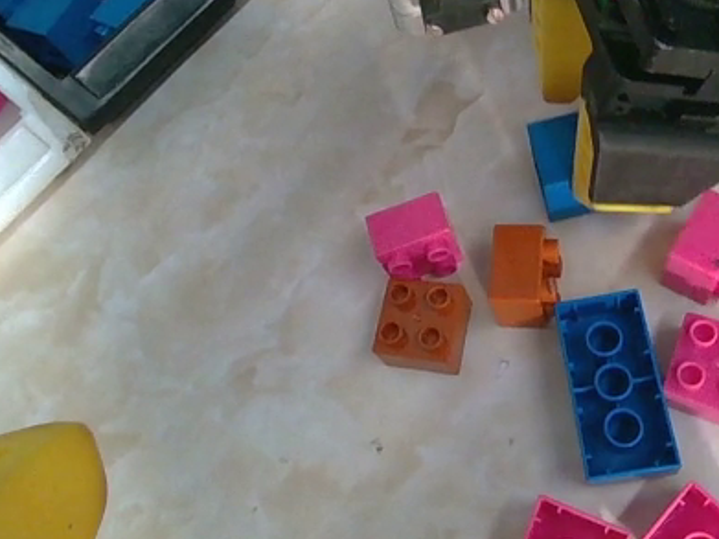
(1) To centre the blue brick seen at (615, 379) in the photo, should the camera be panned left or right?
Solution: Right
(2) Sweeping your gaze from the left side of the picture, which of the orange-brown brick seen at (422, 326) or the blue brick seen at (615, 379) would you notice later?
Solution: The blue brick
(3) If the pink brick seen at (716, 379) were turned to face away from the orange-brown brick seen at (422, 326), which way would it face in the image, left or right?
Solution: Right
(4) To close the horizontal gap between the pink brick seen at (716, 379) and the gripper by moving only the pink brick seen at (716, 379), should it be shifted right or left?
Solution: Left
